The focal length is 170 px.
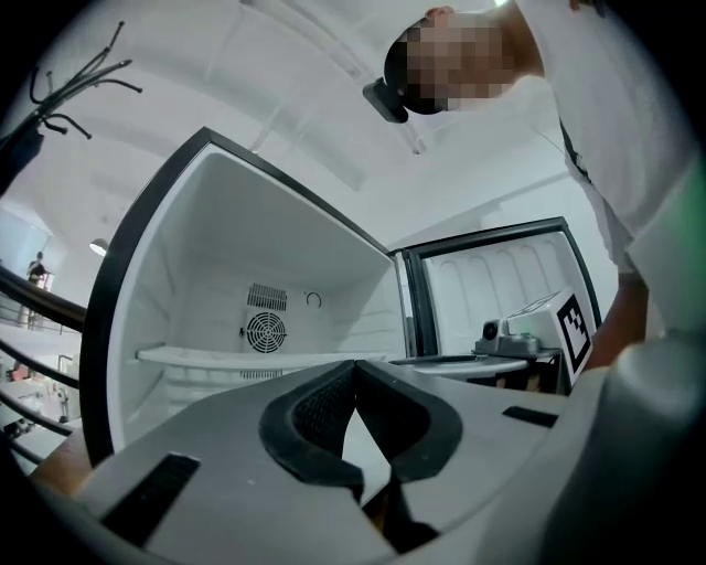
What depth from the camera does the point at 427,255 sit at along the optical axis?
364 mm

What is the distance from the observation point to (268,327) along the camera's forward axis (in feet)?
1.069

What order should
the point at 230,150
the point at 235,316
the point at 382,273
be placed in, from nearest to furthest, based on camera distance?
the point at 230,150, the point at 235,316, the point at 382,273

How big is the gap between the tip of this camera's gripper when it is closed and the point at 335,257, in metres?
0.257

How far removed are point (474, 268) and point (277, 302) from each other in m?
0.448

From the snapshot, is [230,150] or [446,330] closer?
[230,150]

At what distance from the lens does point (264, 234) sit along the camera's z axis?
0.251 metres

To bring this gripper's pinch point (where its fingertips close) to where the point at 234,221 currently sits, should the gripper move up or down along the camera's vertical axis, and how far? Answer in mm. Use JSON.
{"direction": "up", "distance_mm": 148}

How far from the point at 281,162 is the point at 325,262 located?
3.343m

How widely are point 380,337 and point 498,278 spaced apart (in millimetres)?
294

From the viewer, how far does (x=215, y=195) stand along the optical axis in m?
0.168

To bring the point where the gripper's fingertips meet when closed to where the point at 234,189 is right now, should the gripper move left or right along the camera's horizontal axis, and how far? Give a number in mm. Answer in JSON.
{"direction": "left", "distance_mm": 161}

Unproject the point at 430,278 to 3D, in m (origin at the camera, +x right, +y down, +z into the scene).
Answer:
(0.170, -0.010, 0.348)

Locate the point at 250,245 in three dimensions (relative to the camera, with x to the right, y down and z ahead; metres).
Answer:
(-0.182, -0.067, 0.267)

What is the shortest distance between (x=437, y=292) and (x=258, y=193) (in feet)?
1.207

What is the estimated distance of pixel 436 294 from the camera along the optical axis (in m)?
0.336

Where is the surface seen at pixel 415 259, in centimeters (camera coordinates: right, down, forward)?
(14.3, -5.4, 36.9)

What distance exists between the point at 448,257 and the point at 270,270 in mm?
401

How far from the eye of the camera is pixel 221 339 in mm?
247

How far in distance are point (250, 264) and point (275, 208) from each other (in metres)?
0.158

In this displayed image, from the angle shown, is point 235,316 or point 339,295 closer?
point 235,316

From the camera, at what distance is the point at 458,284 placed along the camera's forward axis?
0.328 meters

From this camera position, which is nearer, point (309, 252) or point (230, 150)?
point (230, 150)

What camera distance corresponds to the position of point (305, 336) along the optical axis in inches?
15.33

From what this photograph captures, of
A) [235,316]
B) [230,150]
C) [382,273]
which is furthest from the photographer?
[382,273]

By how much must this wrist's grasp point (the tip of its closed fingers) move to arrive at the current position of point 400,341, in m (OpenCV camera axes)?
(0.092, 0.070, 0.224)

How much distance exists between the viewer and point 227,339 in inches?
10.10
